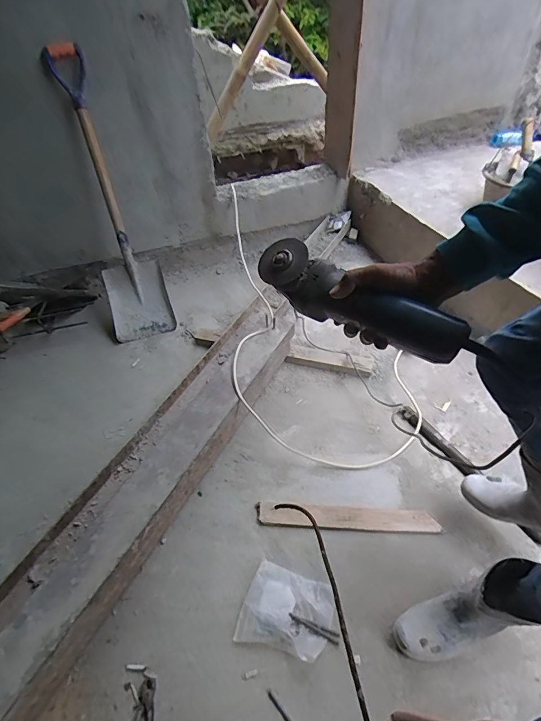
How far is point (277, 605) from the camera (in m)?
0.89
